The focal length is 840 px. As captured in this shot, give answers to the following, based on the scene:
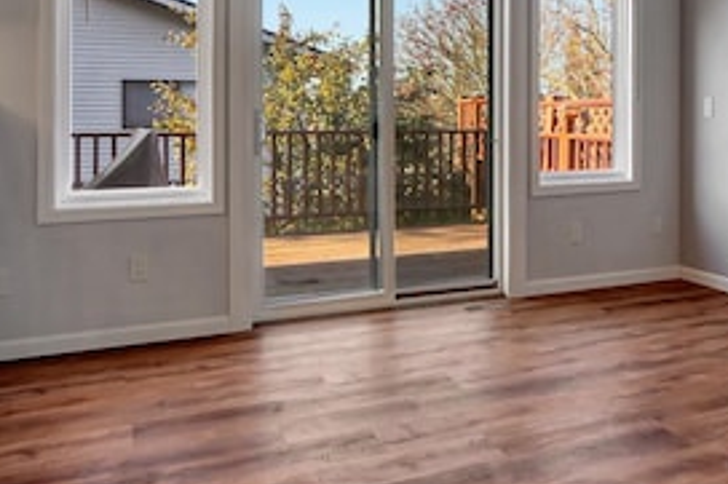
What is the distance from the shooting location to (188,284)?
440 cm

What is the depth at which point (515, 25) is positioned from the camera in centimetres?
466

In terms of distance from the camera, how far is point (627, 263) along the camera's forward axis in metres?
5.09

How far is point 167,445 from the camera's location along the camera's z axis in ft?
10.1

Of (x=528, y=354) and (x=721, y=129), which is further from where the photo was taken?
(x=721, y=129)

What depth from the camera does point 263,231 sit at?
4515 mm

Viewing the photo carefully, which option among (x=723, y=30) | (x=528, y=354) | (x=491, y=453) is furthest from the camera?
(x=723, y=30)

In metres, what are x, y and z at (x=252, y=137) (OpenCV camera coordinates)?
(-0.52, -0.53, 4.36)

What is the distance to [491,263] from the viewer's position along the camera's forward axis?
4985mm

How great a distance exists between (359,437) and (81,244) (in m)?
1.85

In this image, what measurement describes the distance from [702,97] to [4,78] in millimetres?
3644

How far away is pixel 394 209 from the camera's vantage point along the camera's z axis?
15.5 feet

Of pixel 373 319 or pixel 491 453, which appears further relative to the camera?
pixel 373 319

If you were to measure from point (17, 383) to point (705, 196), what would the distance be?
3615 mm

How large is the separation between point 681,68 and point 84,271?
11.4 feet

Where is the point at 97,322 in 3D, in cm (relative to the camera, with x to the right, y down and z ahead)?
(-115, 33, 430)

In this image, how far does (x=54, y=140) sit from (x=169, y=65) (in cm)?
60

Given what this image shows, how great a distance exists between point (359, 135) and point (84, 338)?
5.20 feet

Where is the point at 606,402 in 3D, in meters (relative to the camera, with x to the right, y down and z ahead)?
(0.91, 0.60, 3.15)

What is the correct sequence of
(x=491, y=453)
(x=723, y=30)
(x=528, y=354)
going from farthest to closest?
(x=723, y=30) > (x=528, y=354) > (x=491, y=453)

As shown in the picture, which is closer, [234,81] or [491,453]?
[491,453]

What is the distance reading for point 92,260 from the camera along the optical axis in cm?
426

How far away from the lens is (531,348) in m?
3.87
